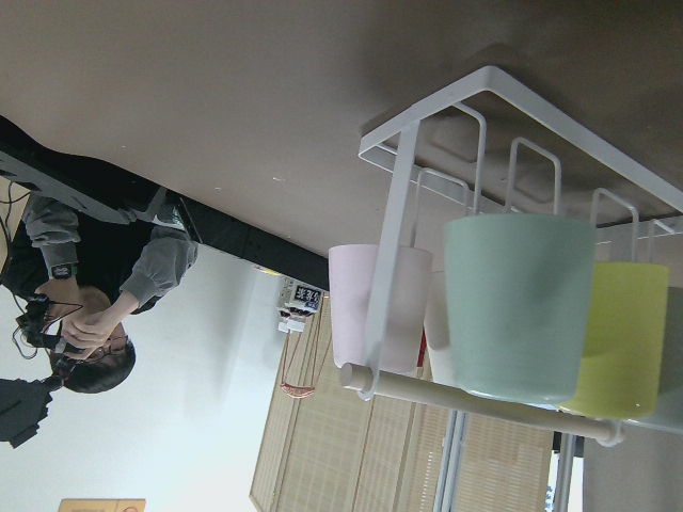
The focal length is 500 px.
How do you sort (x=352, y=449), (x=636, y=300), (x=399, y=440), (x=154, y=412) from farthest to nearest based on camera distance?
1. (x=154, y=412)
2. (x=352, y=449)
3. (x=399, y=440)
4. (x=636, y=300)

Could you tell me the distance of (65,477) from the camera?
7.334 feet

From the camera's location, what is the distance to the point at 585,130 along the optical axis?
0.952 feet

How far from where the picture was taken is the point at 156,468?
2.501 metres

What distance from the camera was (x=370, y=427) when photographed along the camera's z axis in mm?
1724

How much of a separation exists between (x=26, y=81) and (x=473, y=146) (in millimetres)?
355

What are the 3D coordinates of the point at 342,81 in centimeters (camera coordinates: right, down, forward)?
(0.0, -10.8, 30.2)

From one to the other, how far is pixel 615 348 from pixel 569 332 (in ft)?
0.189

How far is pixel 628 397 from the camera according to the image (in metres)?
0.259

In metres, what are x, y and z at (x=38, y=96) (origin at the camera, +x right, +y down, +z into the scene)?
(-0.256, -0.138, 0.418)

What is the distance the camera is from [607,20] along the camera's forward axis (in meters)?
0.213

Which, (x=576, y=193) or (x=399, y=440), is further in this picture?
(x=399, y=440)

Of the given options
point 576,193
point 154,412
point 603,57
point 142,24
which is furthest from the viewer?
point 154,412

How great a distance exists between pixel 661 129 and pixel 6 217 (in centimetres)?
108.9

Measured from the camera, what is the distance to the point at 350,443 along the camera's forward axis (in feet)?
5.890

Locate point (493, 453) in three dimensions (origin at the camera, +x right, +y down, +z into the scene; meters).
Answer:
(0.429, 0.553, 1.406)

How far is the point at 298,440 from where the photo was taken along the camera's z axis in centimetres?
205.1

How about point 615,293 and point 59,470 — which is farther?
point 59,470

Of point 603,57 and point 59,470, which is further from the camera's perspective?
point 59,470

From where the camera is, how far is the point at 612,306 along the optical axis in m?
0.260

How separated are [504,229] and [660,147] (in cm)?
14.8

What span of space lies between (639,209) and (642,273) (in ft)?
0.491

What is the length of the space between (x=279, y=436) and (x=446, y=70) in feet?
7.009
